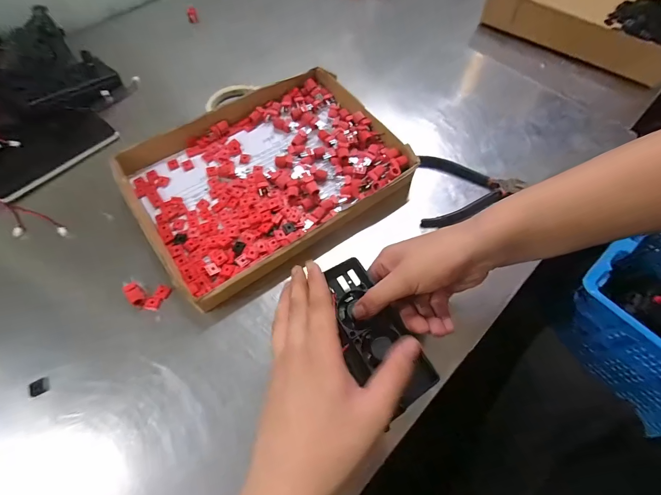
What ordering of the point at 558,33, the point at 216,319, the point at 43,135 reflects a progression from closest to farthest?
1. the point at 216,319
2. the point at 43,135
3. the point at 558,33

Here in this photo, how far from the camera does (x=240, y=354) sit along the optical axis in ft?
1.07

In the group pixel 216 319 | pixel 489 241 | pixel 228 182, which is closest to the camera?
pixel 489 241

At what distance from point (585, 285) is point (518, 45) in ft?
1.42

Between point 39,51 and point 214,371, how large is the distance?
0.56 m

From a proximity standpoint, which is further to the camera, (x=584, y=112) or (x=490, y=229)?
(x=584, y=112)

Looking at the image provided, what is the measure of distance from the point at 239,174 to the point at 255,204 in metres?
0.06

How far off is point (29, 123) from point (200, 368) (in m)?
0.44

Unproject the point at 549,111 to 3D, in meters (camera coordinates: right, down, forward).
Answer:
(0.337, -0.210, 0.500)

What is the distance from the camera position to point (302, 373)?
0.763ft

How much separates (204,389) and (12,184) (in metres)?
0.42

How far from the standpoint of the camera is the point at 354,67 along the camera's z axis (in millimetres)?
765

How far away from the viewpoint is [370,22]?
0.71 metres

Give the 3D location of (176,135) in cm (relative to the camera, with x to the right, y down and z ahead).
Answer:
(-20.3, -14.9, 43.1)

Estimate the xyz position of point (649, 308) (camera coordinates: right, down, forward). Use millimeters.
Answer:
(733, 140, 747)

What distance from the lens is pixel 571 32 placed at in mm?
531

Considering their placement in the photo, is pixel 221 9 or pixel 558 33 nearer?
pixel 558 33

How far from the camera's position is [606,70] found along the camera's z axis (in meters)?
0.53

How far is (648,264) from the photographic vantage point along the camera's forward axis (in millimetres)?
783

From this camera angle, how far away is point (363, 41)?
731 mm

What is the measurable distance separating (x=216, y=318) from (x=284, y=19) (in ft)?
2.35

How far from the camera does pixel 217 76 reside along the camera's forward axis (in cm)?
76.9
